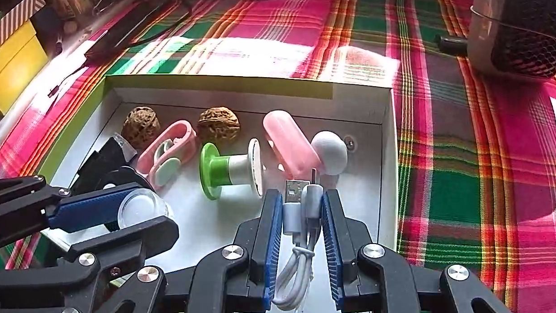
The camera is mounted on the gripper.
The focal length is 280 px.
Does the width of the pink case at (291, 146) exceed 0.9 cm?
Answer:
yes
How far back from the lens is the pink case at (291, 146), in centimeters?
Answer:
15 cm
